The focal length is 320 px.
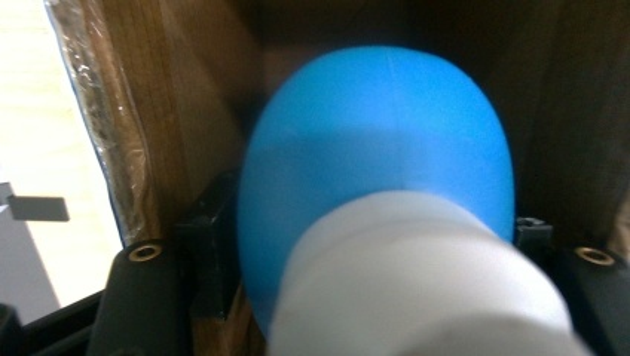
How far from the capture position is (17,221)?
26.3 centimetres

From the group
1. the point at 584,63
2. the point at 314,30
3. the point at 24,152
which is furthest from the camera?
the point at 24,152

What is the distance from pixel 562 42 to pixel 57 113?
28.8cm

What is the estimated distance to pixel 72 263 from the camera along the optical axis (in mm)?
275

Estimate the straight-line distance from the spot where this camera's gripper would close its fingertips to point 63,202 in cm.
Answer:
25.4

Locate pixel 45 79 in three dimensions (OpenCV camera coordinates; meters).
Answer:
(-0.186, -0.069, 0.220)

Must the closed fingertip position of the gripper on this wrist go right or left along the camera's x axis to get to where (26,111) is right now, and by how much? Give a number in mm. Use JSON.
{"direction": "left", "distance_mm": 217}

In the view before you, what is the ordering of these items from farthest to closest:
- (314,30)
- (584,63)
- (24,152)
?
1. (24,152)
2. (314,30)
3. (584,63)

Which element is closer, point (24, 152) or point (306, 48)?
point (306, 48)

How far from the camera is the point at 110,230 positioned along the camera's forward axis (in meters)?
0.260

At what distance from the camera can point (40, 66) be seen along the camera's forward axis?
0.217 metres

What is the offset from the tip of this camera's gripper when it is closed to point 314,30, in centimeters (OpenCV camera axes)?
(-1.0, -10.5, 9.8)

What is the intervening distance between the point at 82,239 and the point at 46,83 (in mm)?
125

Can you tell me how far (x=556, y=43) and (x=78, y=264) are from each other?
0.346 metres

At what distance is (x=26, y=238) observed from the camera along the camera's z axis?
269 mm

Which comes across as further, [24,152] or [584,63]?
[24,152]

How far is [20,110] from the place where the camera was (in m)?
0.230

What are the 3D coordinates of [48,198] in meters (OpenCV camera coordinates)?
(-0.212, 0.015, 0.254)

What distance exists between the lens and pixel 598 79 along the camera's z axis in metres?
0.068

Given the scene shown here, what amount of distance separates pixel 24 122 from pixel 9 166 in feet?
0.139

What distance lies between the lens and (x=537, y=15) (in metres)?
0.088

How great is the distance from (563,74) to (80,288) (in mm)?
360

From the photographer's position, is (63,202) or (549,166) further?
(63,202)

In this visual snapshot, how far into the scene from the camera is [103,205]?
9.94 inches

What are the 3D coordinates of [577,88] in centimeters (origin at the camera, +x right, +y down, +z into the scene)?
(6.1, -2.1, 7.5)

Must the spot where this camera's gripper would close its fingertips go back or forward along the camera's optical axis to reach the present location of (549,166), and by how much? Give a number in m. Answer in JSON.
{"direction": "back", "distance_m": 0.027}

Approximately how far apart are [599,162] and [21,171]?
1.112 ft
